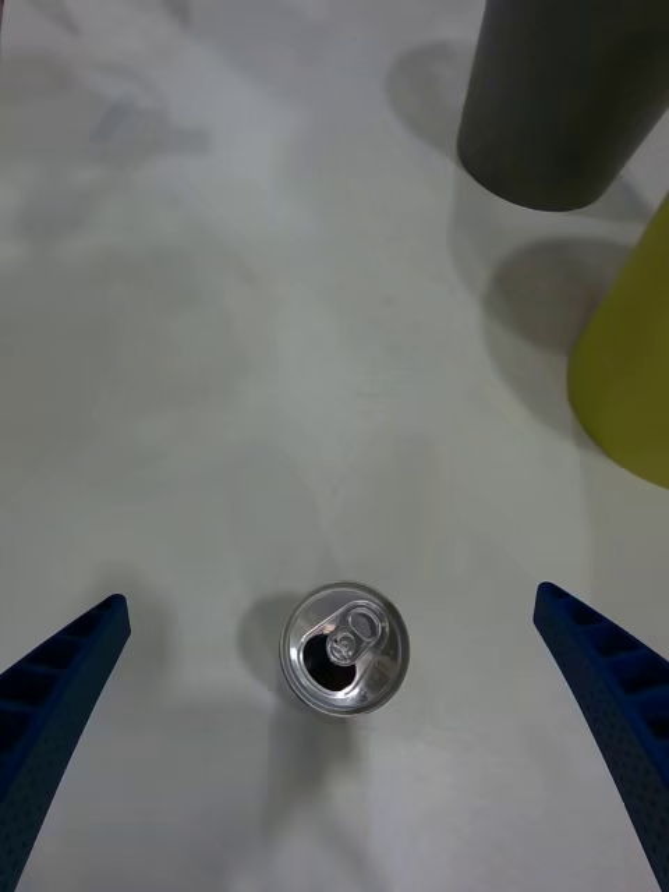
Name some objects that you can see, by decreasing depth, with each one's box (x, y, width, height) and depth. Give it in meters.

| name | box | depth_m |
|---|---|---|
| dark gray cup | [459, 0, 210, 210] | 0.409 |
| yellow-green cup | [569, 197, 100, 291] | 0.345 |
| silver soda can | [280, 581, 130, 135] | 0.216 |

